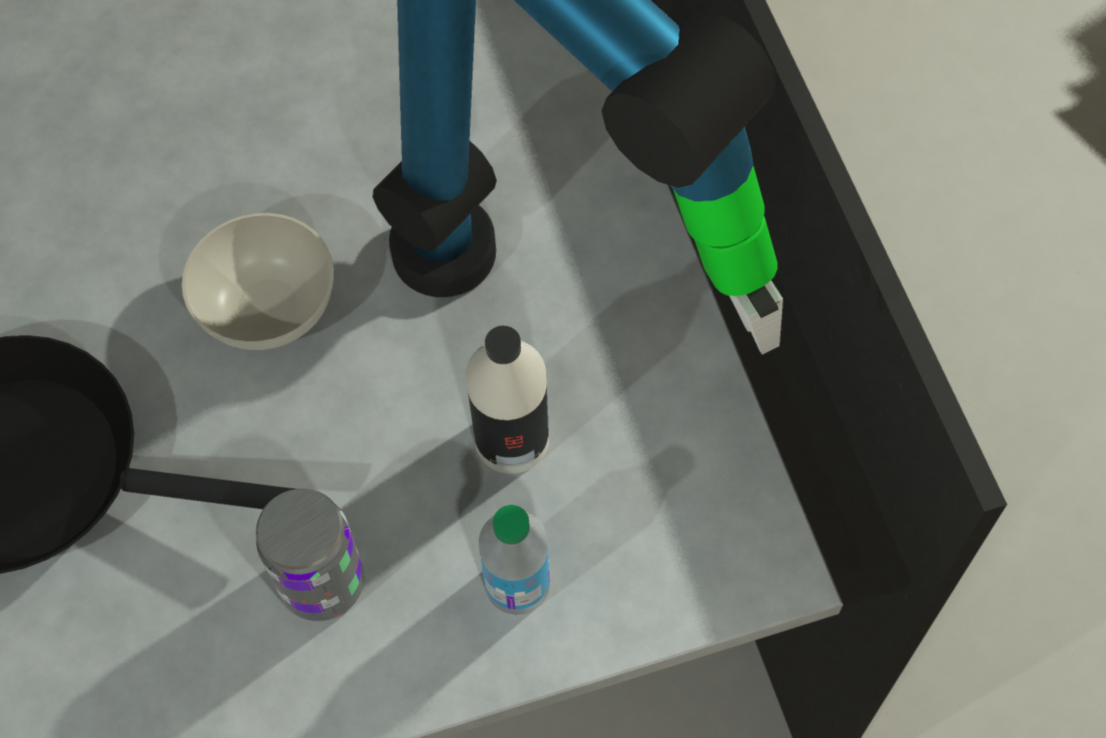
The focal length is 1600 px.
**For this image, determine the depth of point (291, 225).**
Its depth is about 1.56 meters.

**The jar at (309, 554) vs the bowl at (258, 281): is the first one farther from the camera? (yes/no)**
No

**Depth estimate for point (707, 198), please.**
About 1.10 meters.

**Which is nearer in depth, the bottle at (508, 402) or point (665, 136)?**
It looks like point (665, 136) is nearer.

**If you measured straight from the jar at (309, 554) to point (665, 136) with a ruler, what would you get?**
~0.50 meters

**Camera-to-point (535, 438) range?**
Approximately 1.45 meters.

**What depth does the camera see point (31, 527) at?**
Depth: 1.47 meters.

